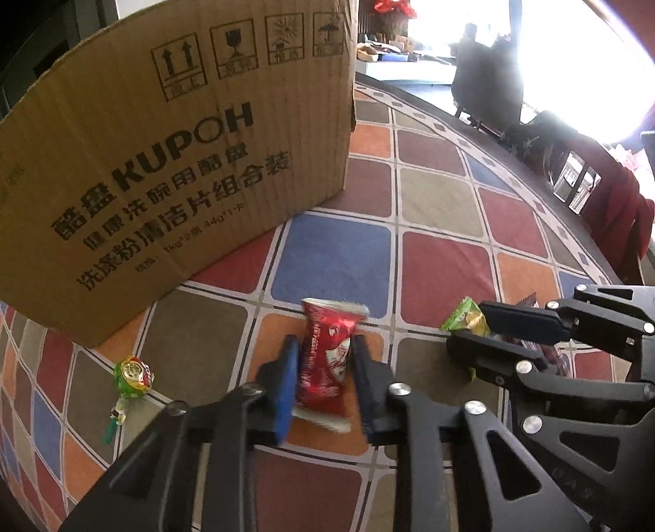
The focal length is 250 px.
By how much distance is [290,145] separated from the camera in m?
0.116

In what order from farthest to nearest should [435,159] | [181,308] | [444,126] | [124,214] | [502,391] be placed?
1. [444,126]
2. [435,159]
3. [181,308]
4. [502,391]
5. [124,214]

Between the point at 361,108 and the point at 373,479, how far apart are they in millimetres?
354

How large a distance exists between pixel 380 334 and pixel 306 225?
0.086 meters

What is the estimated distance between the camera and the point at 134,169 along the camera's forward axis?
0.235ft

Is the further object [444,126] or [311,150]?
[444,126]

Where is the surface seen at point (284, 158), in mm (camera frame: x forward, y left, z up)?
(121, 21, 63)

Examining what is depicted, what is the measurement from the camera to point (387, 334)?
0.131m

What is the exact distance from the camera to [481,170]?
204mm

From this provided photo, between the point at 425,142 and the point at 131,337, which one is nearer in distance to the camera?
the point at 131,337

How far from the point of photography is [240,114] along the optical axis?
8.5 cm

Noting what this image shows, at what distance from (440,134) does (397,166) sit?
0.103 metres

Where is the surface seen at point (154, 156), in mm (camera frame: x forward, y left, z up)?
(74, 67, 48)

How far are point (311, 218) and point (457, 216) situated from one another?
0.367 ft

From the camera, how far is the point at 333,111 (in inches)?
4.36

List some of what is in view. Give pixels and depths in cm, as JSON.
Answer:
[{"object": "red pack", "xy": [326, 360], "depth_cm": 10.7}, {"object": "box", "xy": [176, 164], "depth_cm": 8.4}]

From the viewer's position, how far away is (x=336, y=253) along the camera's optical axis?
0.156 m

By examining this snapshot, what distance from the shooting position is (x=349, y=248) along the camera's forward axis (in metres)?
0.158
